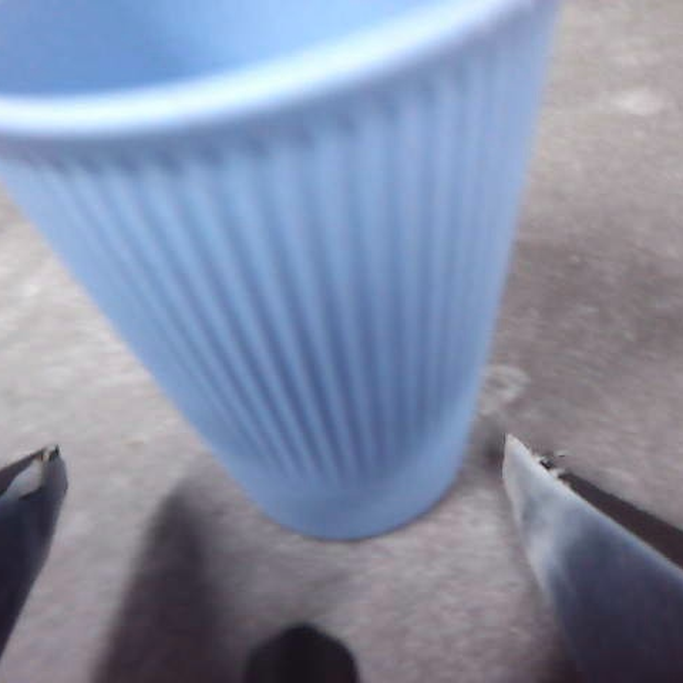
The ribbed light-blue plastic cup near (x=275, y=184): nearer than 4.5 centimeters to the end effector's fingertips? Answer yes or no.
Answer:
No.
